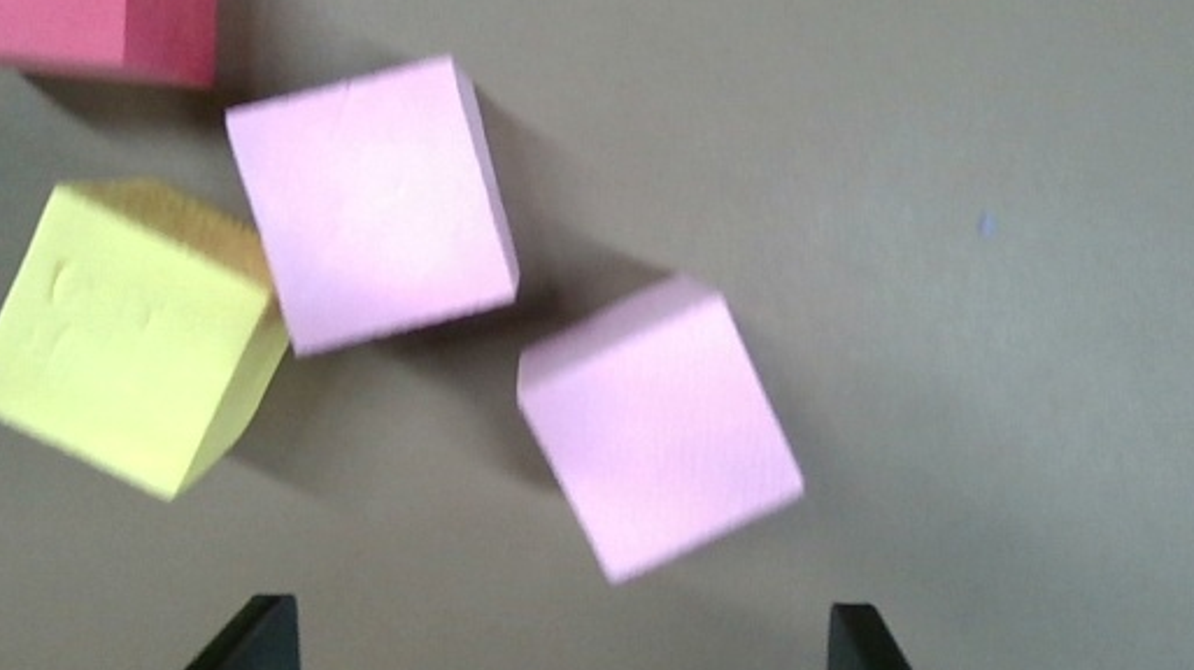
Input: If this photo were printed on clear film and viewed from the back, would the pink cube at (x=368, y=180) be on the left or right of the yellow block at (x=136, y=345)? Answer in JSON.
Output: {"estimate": "left"}
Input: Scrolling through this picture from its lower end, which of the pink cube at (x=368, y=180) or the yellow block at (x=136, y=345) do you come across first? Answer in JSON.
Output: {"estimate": "the yellow block"}
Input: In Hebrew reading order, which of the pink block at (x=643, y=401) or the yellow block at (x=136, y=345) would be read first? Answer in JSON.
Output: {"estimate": "the pink block"}
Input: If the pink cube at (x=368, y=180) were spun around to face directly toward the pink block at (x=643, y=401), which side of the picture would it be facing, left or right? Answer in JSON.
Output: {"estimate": "right"}
